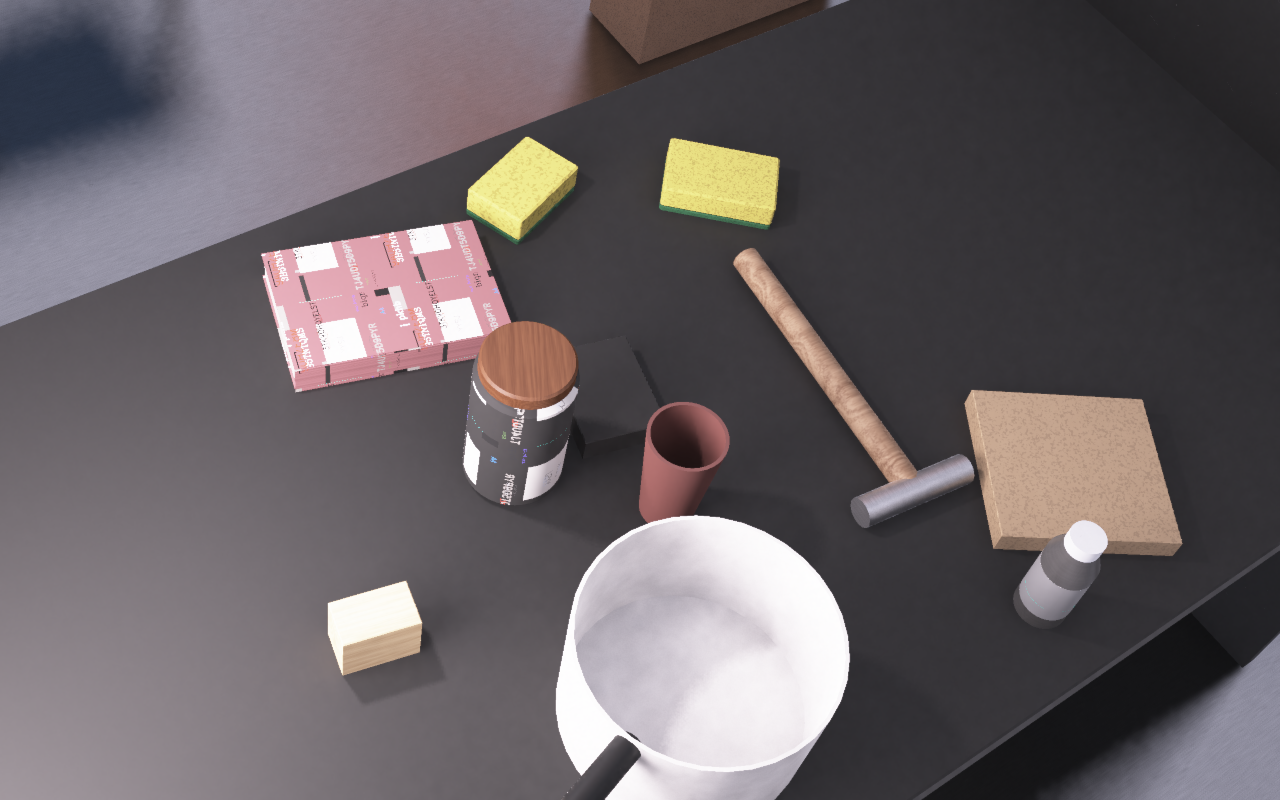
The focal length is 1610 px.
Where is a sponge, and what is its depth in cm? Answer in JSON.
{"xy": [720, 184], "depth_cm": 150.8}
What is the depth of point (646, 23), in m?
2.451
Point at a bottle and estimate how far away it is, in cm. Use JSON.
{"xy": [1060, 575], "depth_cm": 125.2}
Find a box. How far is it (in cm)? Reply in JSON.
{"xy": [1070, 471], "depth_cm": 138.2}
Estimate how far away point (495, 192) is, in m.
1.456
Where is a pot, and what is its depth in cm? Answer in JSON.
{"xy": [698, 665], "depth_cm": 124.0}
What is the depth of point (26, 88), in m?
2.298
